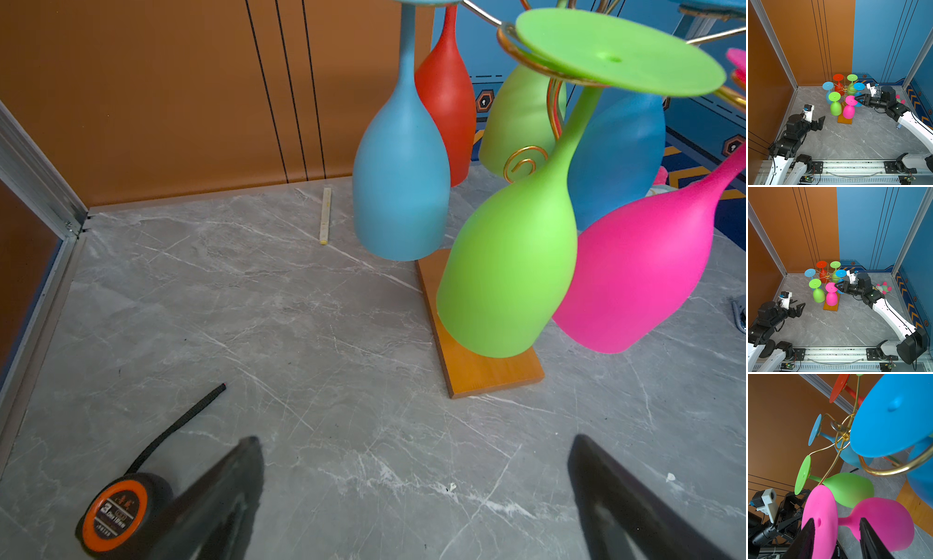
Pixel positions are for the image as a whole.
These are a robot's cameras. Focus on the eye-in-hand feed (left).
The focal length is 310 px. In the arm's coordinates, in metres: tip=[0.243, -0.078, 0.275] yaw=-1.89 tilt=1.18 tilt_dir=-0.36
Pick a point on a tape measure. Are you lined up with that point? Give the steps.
Tape measure: at (121, 513)
Spot straight below the gripper: (384, 530)
Gap right in the picture: about -0.217 m
Gap up in the picture: about 0.008 m
Picture right, in the arm's axes = (cos(yaw), sin(yaw)) = (cos(-1.89), sin(-1.89)) = (-0.314, -0.949)
Picture up, in the arm's axes = (-sin(yaw), cos(yaw)) = (0.949, -0.314)
Move = gap right * picture right + gap up * picture up = -0.217 * (-0.314, -0.949) + 0.008 * (0.949, -0.314) = (0.076, 0.203) m
Goal = tip + move = (0.243, -0.078) + (0.076, 0.203) = (0.319, 0.125) m
Length of the move = sqrt(0.076^2 + 0.203^2) = 0.217 m
Lined up (within 0.02 m)? 0.217 >= 0.02, so no
